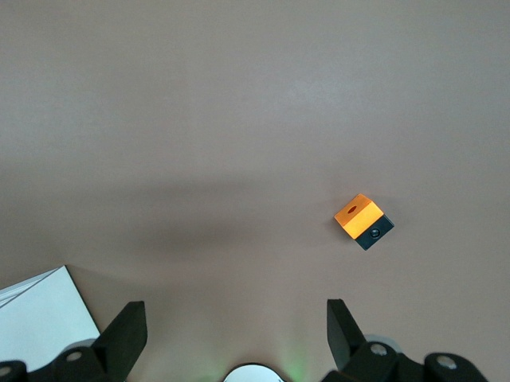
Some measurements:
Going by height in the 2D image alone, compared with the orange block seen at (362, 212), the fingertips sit lower.
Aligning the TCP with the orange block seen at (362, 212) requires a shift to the right.
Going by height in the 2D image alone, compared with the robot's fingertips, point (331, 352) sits lower.
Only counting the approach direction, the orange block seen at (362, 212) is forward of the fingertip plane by 38.8 cm.
